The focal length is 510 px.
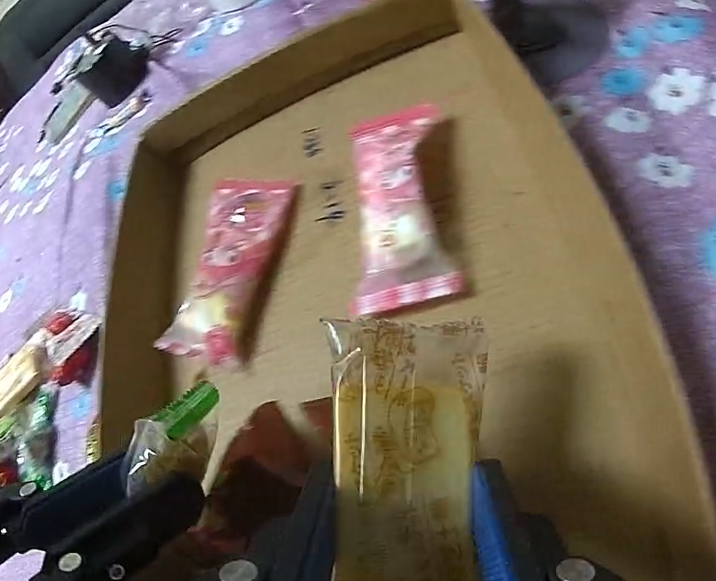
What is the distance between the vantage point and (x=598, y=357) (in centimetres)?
15.2

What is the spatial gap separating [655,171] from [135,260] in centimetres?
25.0

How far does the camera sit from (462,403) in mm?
117

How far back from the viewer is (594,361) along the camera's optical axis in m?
0.152

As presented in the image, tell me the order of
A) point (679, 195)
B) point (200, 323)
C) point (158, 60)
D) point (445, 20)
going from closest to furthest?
point (679, 195), point (200, 323), point (445, 20), point (158, 60)

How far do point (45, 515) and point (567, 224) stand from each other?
0.203 metres

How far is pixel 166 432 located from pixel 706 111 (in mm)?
228

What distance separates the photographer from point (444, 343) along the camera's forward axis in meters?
0.123

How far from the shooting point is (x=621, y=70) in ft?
0.649

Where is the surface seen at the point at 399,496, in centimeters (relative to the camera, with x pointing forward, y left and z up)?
(10.9, -0.9, -4.7)

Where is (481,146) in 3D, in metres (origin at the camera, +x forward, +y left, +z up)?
(0.212, -0.053, 0.064)

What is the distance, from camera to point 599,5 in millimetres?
219

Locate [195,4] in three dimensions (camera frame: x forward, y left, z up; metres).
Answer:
(0.452, 0.173, 0.300)

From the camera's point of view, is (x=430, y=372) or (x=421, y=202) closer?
(x=430, y=372)

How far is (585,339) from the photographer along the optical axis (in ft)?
0.515

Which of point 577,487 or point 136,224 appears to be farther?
point 136,224

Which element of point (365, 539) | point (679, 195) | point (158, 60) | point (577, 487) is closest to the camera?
point (365, 539)

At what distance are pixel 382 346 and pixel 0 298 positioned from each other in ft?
1.459

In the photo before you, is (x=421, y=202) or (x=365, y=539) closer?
(x=365, y=539)

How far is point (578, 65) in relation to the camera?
211mm

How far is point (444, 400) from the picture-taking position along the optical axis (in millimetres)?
116

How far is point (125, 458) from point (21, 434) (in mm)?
214

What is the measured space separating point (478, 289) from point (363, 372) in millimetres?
81
